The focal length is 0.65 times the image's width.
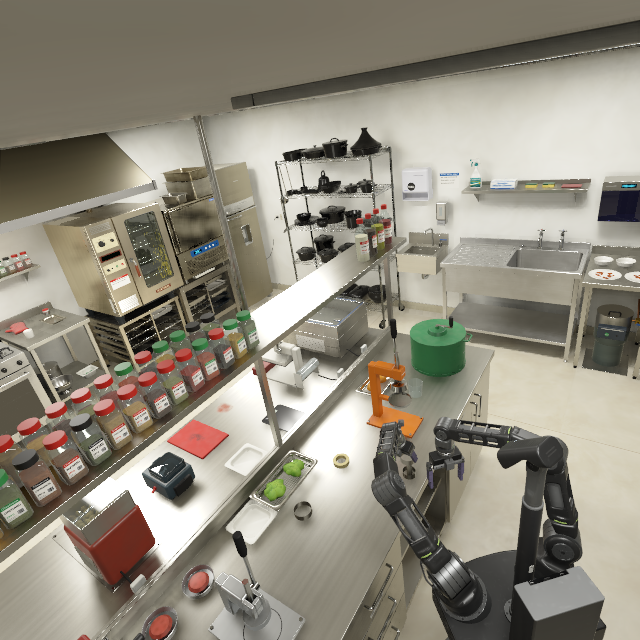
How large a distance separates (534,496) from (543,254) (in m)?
3.583

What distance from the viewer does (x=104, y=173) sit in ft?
13.870

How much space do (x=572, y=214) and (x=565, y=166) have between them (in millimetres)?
439

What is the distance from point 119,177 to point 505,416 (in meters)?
4.240

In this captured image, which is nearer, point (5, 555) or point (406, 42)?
point (406, 42)

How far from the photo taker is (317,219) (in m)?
4.889

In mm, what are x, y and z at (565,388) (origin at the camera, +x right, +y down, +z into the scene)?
(2103, 587, 3655)

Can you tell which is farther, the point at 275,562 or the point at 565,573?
the point at 275,562

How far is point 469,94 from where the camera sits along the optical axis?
393.3 cm

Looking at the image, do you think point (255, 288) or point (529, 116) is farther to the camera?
point (255, 288)

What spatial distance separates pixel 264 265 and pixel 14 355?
10.501ft

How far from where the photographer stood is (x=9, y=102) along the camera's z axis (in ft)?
0.320

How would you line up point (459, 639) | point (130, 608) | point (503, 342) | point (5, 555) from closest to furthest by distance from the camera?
1. point (5, 555)
2. point (459, 639)
3. point (130, 608)
4. point (503, 342)

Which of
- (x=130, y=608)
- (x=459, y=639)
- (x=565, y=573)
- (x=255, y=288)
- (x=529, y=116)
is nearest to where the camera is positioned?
(x=565, y=573)

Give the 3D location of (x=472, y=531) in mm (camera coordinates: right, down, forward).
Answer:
(941, 1305, 2633)

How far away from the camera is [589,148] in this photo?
142.56 inches

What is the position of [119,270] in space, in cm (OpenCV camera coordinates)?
(-201.4, -49.7, 428.6)

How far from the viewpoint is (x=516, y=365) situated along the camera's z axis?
4034 mm

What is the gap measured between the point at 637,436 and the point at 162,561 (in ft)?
10.644

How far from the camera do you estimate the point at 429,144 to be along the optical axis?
433.4 centimetres

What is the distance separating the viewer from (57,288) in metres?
4.647

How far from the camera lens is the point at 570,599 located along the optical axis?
3.554ft

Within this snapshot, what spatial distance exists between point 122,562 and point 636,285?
381.8cm
